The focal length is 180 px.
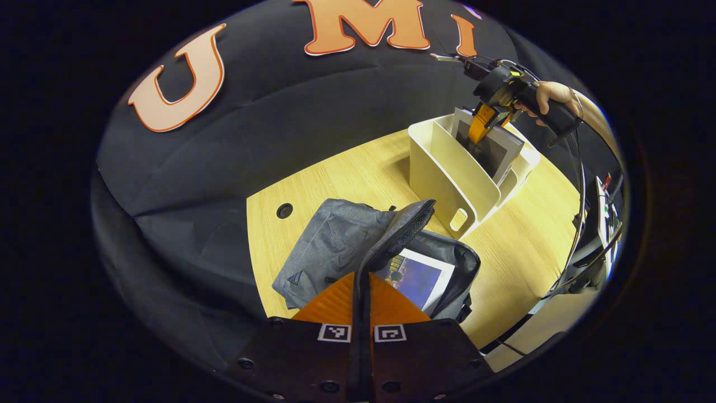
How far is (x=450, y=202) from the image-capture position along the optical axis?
336 mm

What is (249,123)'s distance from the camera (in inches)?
13.84

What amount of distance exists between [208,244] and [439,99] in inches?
46.49

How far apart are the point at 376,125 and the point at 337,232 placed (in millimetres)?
437

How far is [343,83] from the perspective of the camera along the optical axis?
14.61 inches

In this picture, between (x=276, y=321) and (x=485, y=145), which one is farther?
(x=485, y=145)

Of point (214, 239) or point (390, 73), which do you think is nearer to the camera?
point (390, 73)

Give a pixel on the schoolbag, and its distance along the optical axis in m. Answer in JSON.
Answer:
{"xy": [335, 241], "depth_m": 0.394}

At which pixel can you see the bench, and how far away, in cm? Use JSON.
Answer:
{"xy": [346, 174], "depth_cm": 56.8}

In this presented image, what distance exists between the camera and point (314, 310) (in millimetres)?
87

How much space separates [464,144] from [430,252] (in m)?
0.29

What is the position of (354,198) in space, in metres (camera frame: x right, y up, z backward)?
(-0.007, 0.017, -0.508)

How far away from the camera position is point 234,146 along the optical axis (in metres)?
0.38

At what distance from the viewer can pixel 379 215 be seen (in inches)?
16.65

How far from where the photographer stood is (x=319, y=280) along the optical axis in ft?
1.10

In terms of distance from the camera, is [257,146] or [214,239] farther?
[214,239]

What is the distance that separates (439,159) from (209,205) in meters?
0.77

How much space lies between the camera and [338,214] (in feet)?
1.45

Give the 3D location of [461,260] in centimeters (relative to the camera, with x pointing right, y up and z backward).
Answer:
(21.1, -12.8, -29.9)
